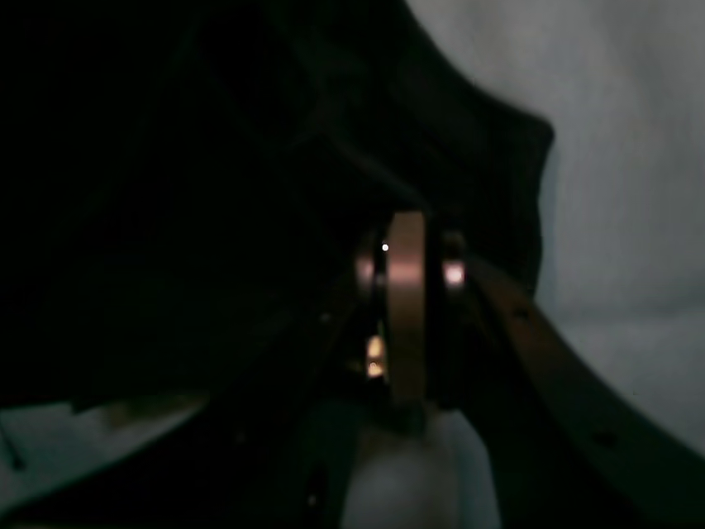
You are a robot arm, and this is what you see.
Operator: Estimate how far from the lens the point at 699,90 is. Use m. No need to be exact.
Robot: roughly 0.12 m
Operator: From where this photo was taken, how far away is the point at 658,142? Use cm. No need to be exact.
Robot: roughly 13 cm
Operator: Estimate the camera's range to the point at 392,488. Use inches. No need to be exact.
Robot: roughly 6 in
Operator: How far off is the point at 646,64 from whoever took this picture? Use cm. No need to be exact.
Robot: roughly 13 cm
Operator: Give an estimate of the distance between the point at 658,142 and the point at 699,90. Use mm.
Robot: roughly 19 mm
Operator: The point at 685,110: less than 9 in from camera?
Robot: yes
